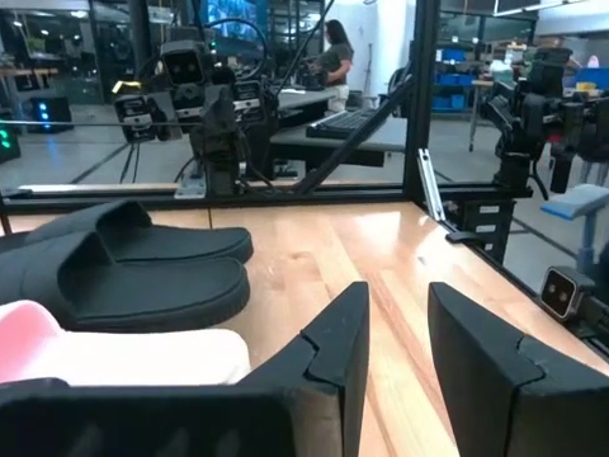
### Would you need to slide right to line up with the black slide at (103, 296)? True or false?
false

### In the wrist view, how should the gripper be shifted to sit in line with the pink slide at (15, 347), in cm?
21.3 centimetres left, then 8.8 centimetres down

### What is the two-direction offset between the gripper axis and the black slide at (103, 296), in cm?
20.8 centimetres left, then 9.5 centimetres down

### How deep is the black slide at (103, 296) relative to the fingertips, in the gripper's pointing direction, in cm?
17.4 centimetres

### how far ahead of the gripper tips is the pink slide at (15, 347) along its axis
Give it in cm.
10.1 centimetres

